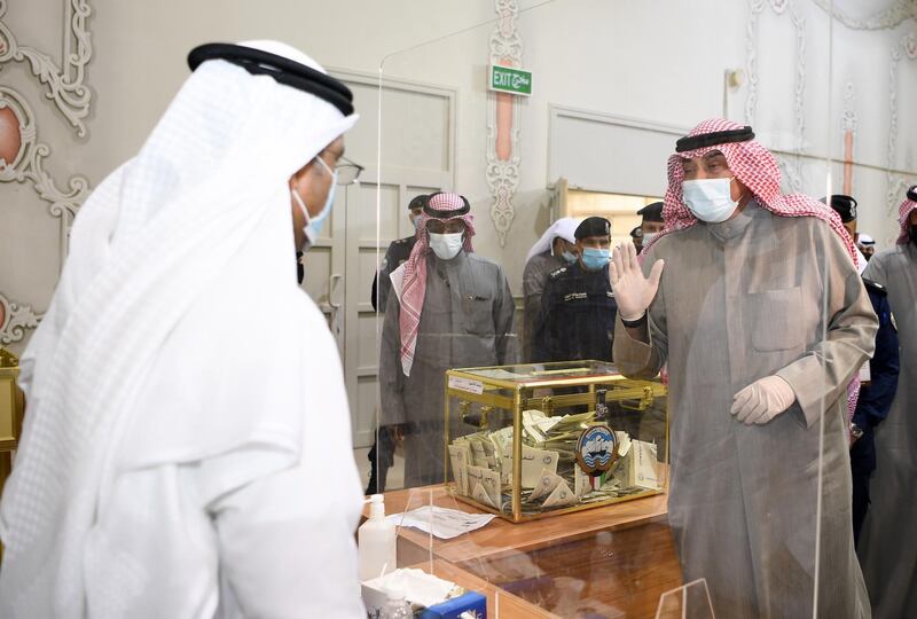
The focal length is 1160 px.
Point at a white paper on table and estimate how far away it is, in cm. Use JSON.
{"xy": [441, 520], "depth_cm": 272.7}
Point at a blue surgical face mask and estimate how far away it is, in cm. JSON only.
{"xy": [322, 216], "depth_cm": 184.2}
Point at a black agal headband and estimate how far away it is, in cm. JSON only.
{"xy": [277, 71], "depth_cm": 174.4}
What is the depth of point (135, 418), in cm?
161.3
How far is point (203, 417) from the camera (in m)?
1.602
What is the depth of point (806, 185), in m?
1.996
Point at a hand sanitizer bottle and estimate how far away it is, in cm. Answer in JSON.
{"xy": [376, 542], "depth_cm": 242.6}
